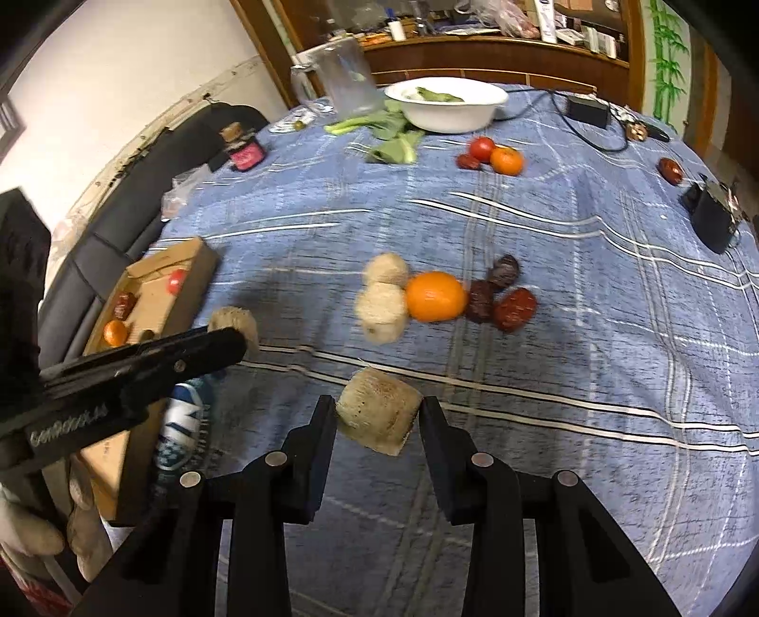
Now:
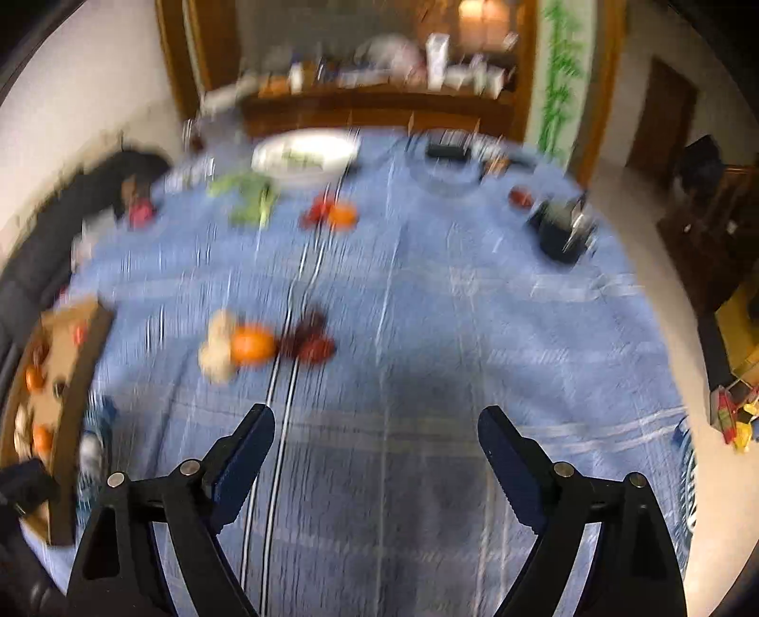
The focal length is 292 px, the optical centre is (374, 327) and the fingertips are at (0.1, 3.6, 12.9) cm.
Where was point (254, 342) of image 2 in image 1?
[442, 289]
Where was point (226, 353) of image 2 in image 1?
[399, 302]
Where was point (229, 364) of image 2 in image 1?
[403, 315]
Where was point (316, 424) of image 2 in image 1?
[514, 395]
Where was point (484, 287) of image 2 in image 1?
[661, 260]
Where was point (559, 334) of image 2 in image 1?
[722, 323]
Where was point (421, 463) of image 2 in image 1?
[622, 451]
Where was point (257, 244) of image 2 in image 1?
[409, 185]
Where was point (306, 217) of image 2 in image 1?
[464, 160]
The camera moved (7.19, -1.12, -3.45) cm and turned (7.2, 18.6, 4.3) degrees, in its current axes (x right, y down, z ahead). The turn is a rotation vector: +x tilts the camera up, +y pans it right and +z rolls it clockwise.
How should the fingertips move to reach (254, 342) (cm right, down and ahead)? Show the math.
Match in image 1: (442, 289)
Lens distortion: too large to triangulate
Depth by eye ≈ 19.8 cm
Right of the camera ≈ -8.7 cm
Down from the camera ≈ 1.1 cm
Offset = (right, down, depth) − fingertips = (-8.7, 1.1, 19.8) − (0.1, 3.6, 12.9) = (-8.8, -2.5, 6.9) cm
Between the fingers? no
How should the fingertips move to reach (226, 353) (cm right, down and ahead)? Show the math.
Match in image 1: (399, 302)
Lens distortion: too large to triangulate
Depth by eye ≈ 20.1 cm
Right of the camera ≈ -11.3 cm
Down from the camera ≈ 2.0 cm
Offset = (right, down, depth) − fingertips = (-11.3, 2.0, 20.1) − (0.1, 3.6, 12.9) = (-11.4, -1.6, 7.2) cm
Between the fingers? no
